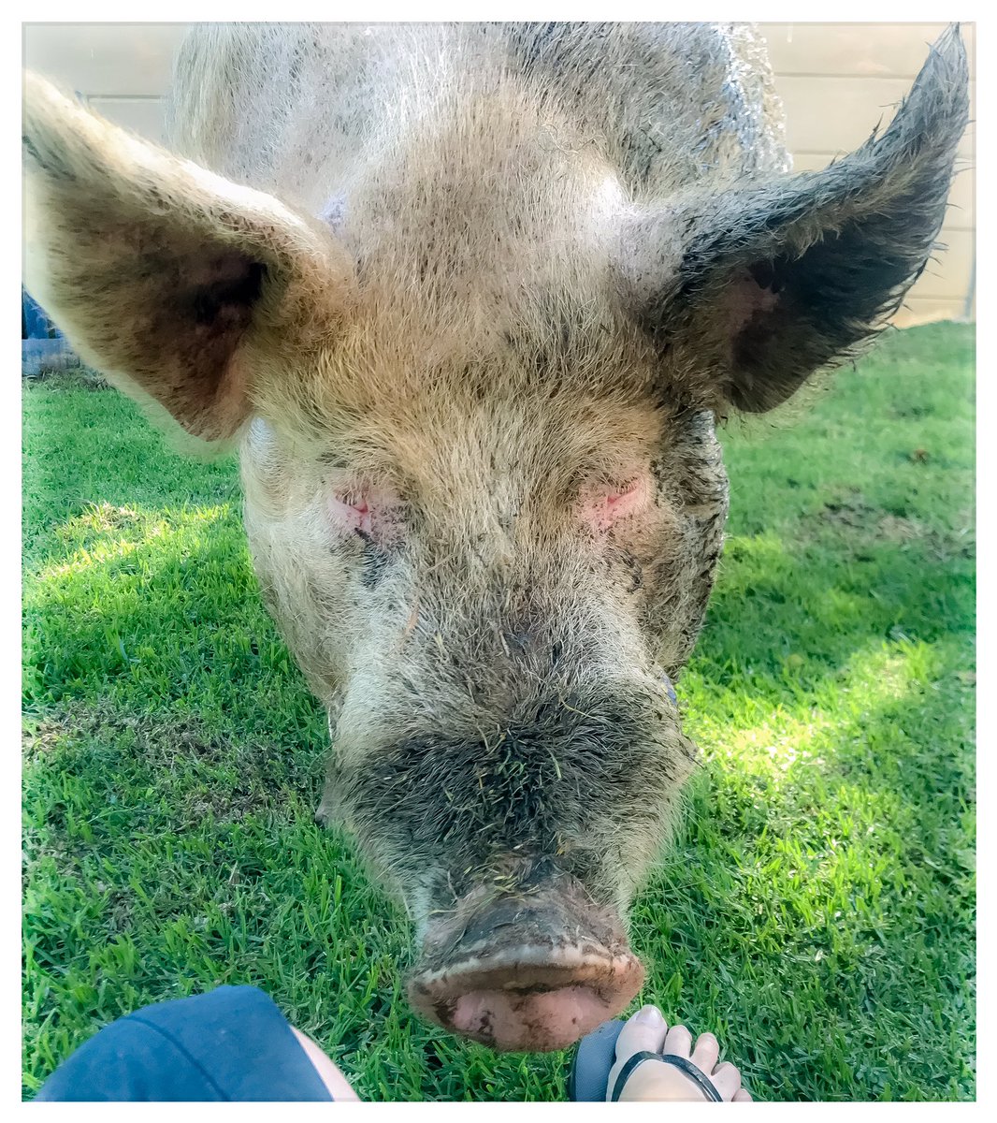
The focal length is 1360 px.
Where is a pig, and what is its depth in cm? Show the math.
Pixel: (487, 416)
Edge pixels: (448, 23), (542, 1045)
Size in pixels = sqrt((542 - 448)**2 + (1045 - 23)**2) = 1026 px
Physical size ~ 65.0 cm
Distance = focal length * physical size / size in pixels = 1360 * 65.0 / 1026 = 86.2 cm
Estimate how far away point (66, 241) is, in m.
0.796
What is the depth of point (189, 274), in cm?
83.7
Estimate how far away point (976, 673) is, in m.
1.053
